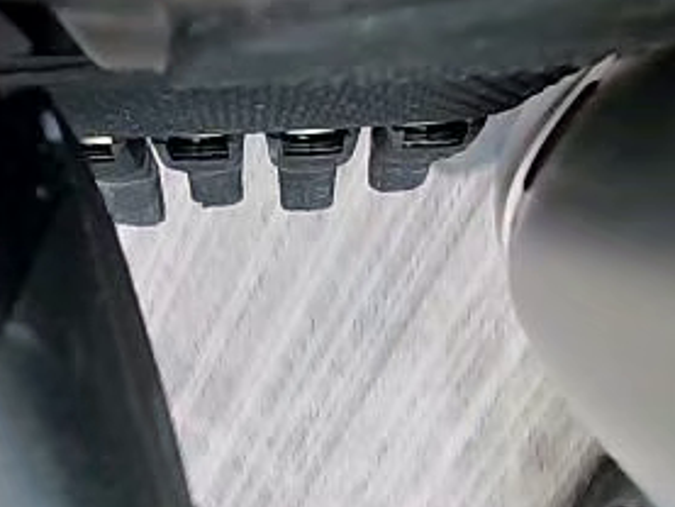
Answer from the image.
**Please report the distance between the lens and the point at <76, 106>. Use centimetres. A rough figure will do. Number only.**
8

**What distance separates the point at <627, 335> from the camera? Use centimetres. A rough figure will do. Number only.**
13

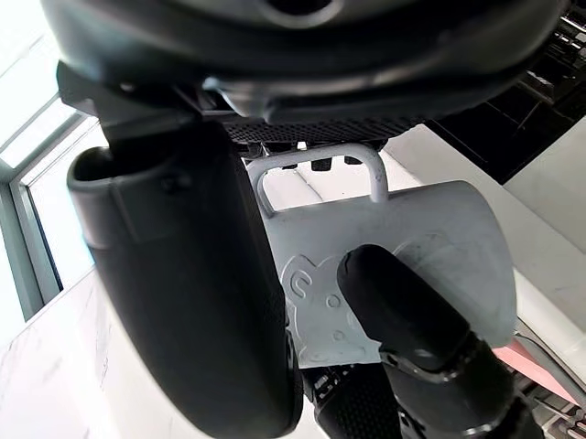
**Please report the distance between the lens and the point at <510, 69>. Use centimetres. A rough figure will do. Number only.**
5

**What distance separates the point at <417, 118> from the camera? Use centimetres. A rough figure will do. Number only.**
6

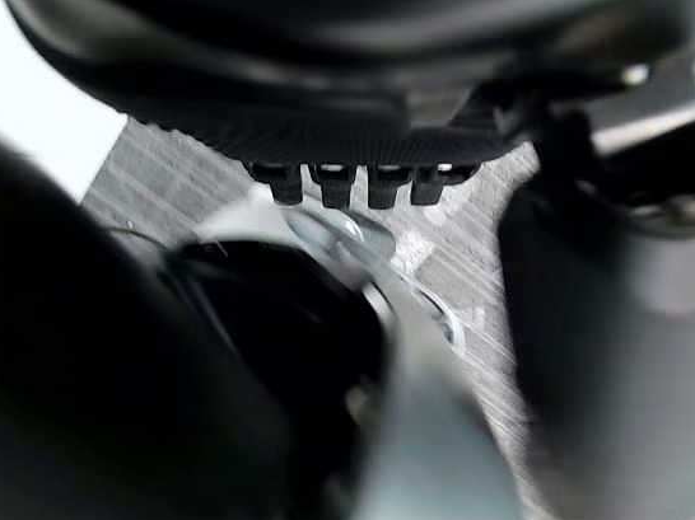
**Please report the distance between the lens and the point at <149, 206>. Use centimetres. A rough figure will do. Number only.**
63

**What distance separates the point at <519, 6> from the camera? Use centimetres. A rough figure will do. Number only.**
4

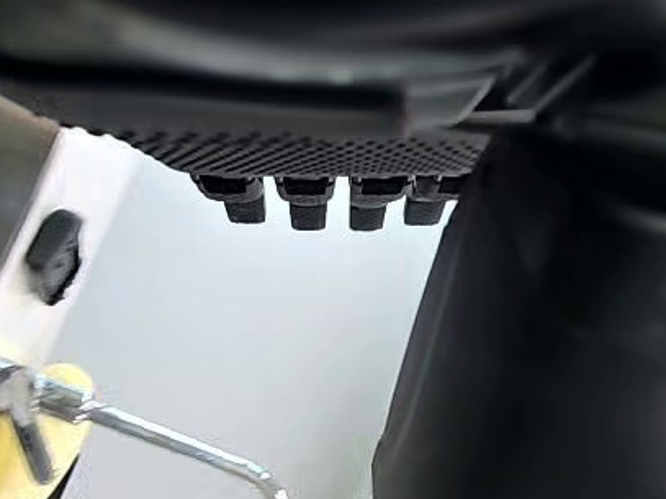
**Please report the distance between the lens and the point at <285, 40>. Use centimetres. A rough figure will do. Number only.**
5

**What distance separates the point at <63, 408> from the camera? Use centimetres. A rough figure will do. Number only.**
47

